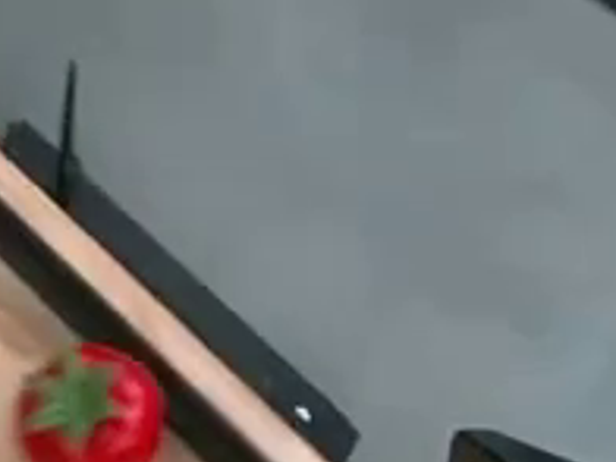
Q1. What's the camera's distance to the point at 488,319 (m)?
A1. 1.56 m

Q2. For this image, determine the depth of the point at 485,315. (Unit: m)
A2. 1.56 m

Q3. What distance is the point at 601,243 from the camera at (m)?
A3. 1.66 m

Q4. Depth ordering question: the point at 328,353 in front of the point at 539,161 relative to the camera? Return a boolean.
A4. true

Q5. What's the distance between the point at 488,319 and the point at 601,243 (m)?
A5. 0.23 m

